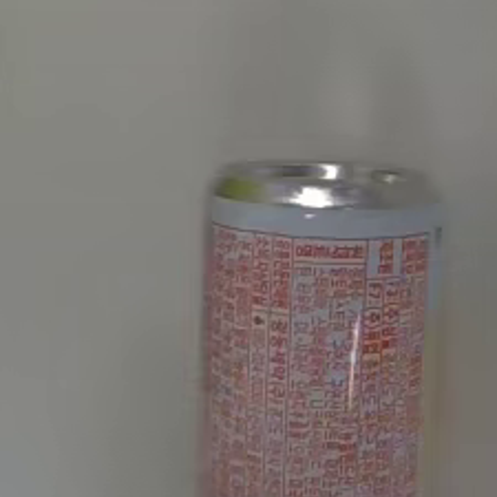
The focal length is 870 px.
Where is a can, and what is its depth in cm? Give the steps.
Location: (316, 350)
Endpoints: (199, 484), (420, 496)
Size in the image = √((420 - 199)² + (496 - 484)²) = 221 px
Real size ≈ 4.7 cm
Depth = focal length × real size / size in the image = 870 × 4.7 / 221 = 18.5 cm
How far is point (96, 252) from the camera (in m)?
0.262
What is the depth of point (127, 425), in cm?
26.0
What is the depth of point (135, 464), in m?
0.259
